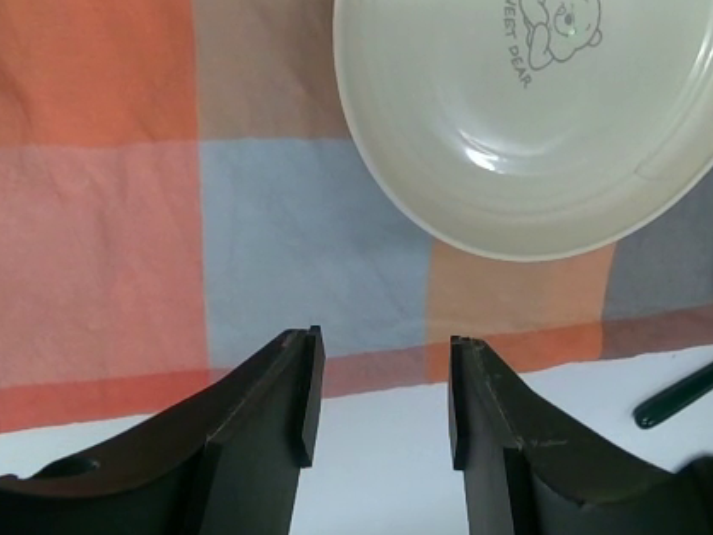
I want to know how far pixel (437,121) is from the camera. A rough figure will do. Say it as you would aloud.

Twenty-eight centimetres.

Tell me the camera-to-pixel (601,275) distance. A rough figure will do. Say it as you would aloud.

Thirty-four centimetres.

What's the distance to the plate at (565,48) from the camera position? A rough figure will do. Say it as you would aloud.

Twenty-eight centimetres.

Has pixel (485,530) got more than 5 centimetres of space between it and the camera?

Yep.

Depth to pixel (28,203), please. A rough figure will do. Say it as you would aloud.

Twenty-five centimetres.

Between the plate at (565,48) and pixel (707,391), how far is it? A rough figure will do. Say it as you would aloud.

Twenty-four centimetres.

